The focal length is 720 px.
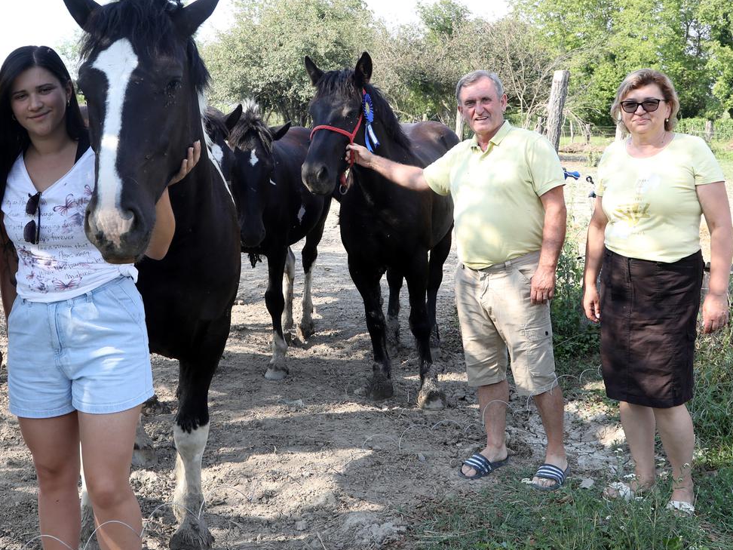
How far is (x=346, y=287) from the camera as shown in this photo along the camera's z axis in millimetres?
8803

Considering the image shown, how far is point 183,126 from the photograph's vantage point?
2.46 meters

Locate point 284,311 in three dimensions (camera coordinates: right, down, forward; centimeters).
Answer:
(-79, 35, 692)

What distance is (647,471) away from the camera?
3.57 meters

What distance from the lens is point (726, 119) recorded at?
4238cm

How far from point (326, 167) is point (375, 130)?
74 cm

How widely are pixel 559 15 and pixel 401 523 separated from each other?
2079 inches

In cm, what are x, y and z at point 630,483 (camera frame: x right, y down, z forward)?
(135, 107, 369)

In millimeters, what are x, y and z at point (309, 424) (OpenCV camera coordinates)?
(-391, 1023, 4945)

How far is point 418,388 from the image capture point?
5.57m

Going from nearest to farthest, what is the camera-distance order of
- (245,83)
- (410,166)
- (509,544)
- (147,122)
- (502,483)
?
1. (147,122)
2. (509,544)
3. (502,483)
4. (410,166)
5. (245,83)

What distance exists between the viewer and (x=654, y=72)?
10.9ft

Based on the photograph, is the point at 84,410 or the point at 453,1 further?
the point at 453,1

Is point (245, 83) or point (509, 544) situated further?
point (245, 83)

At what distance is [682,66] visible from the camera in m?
45.1

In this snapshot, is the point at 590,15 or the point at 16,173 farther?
the point at 590,15

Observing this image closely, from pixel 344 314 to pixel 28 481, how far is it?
4100mm

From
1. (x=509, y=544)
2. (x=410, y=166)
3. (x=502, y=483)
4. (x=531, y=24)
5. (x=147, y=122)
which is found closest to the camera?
(x=147, y=122)

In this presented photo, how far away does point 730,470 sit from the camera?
12.3 feet

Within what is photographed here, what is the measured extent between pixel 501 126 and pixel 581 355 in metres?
2.67

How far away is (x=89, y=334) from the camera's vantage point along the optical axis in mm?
2386

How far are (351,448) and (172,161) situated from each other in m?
2.66

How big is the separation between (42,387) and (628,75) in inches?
110
